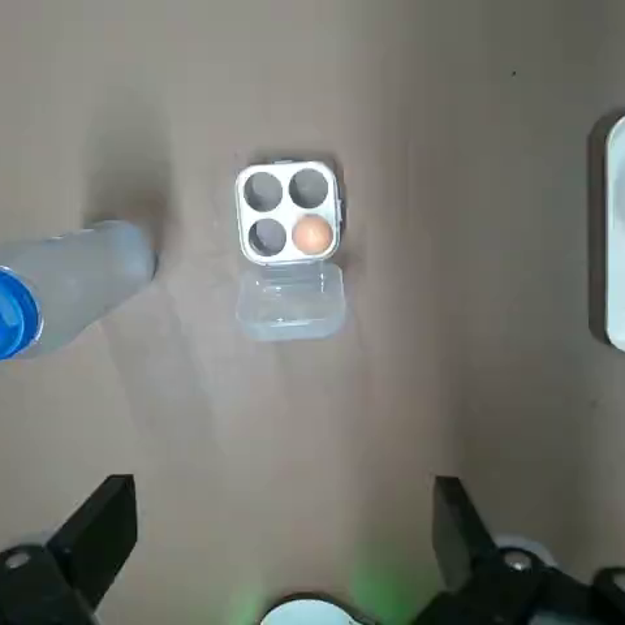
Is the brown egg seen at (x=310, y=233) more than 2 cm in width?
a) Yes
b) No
a)
